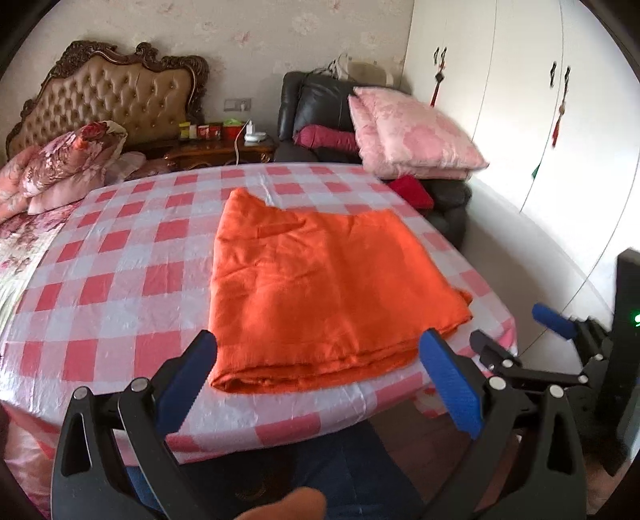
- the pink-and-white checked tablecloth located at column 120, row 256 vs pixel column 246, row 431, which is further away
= pink-and-white checked tablecloth located at column 120, row 256
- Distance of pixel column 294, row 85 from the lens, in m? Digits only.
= 1.110
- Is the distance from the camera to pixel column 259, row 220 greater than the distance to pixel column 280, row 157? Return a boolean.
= false
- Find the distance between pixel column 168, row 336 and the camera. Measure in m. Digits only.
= 0.216
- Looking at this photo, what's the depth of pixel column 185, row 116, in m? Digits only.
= 1.126
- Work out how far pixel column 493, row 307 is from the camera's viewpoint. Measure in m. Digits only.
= 0.308
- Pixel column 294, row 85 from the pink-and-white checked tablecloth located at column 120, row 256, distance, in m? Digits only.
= 1.292
